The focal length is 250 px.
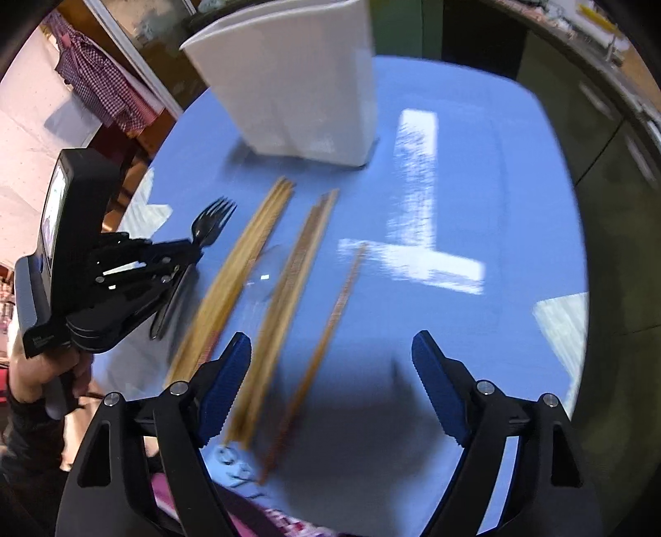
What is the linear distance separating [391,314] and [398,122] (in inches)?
8.20

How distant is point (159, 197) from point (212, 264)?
0.541ft

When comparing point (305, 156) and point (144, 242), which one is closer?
point (144, 242)

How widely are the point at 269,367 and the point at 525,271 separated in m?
0.227

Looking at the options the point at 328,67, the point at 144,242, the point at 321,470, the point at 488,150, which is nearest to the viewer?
the point at 328,67

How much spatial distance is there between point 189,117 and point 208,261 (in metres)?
0.320

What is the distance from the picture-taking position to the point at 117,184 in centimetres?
91.9

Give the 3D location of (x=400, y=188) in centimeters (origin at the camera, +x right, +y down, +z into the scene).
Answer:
(6.5, -7.6, 21.4)

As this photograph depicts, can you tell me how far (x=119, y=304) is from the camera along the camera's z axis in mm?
114

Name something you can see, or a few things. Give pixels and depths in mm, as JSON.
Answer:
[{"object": "fork", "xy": [211, 225], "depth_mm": 228}, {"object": "white holder", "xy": [289, 83], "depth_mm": 145}]

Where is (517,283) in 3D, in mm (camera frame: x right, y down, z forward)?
(156, 9, 168)

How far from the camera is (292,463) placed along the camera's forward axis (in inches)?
6.35

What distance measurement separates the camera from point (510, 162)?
0.199 meters

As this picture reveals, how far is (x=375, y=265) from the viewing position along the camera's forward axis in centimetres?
19.8

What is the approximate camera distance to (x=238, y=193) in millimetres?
250

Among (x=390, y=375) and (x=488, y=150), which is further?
(x=488, y=150)

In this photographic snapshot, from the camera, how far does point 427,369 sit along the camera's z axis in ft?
0.325

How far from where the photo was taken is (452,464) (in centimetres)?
13.7
